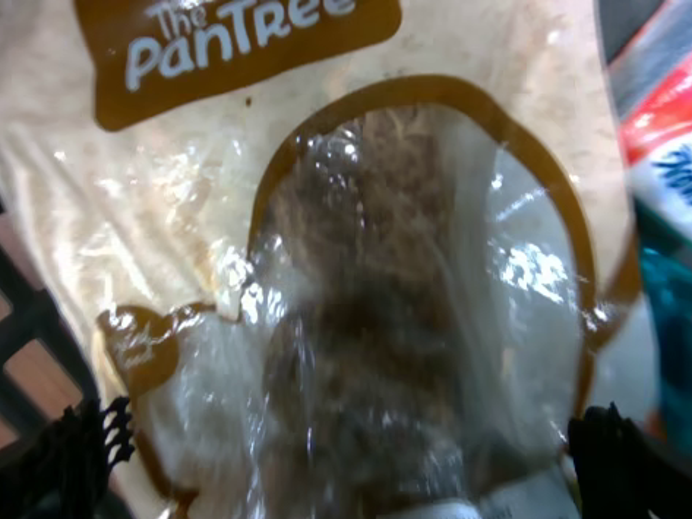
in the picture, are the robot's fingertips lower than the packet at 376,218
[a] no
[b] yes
b
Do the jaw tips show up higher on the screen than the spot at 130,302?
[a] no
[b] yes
a
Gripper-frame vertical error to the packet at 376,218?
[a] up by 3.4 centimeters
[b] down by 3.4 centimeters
a
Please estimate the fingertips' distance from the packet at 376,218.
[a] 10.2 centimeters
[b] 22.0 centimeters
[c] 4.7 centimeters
c
